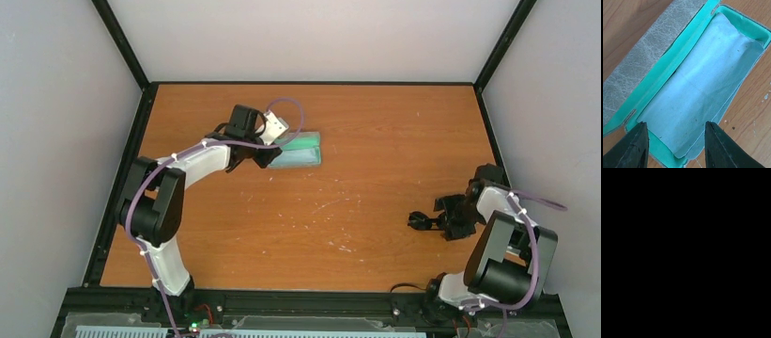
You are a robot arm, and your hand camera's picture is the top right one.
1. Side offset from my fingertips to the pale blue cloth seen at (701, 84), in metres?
Right: 0.026m.
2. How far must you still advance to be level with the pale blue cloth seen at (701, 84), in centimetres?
7.9cm.
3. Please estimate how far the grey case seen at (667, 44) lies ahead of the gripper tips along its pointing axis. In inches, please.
1.1in.
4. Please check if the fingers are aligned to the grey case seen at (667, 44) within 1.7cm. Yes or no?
No.
